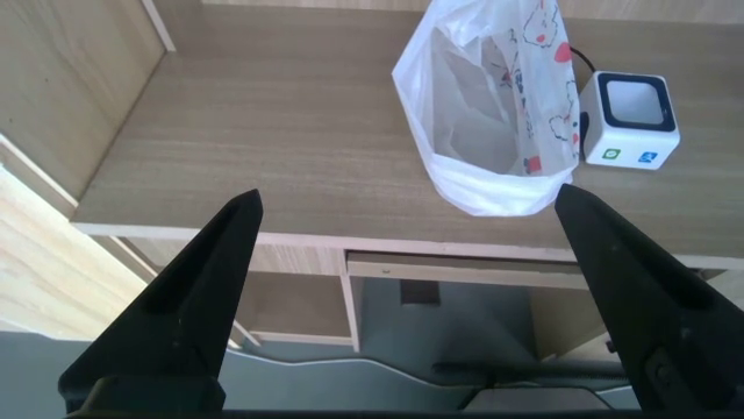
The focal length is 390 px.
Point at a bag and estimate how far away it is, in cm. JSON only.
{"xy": [488, 116], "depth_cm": 52.2}
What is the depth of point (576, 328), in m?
0.839
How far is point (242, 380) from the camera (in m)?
0.986
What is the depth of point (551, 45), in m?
0.445
